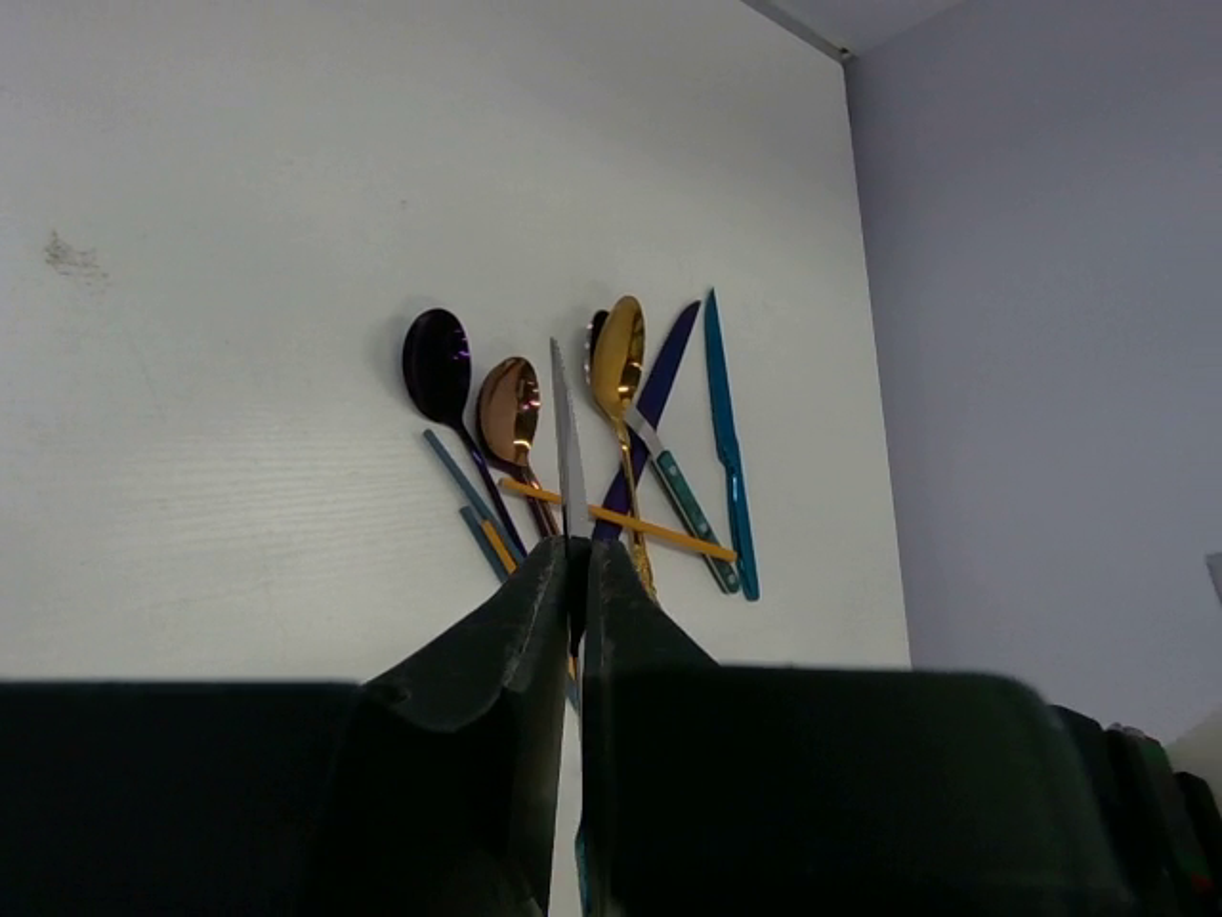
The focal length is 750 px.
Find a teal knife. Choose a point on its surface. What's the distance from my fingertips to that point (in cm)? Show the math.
Where the fingertips would meet: pixel (575, 555), depth: about 14.9 cm
Teal knife: pixel (724, 409), depth: about 50.3 cm
Ahead = object depth - fingertip depth = 50.3 - 14.9 = 35.4 cm
Right of the fingertips: about 8.7 cm
Down from the fingertips: about -5.8 cm
Straight-line distance = sqrt(ahead^2 + right^2 + down^2) = sqrt(35.4^2 + 8.7^2 + (-5.8)^2) = 36.9 cm
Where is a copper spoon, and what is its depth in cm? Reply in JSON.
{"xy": [510, 409], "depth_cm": 34.9}
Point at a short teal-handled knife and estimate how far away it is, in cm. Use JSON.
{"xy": [686, 505], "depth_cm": 45.7}
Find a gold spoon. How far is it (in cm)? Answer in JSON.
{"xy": [615, 356], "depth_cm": 40.3}
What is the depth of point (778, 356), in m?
0.561
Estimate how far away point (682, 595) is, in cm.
46.1
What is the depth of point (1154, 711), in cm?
59.5
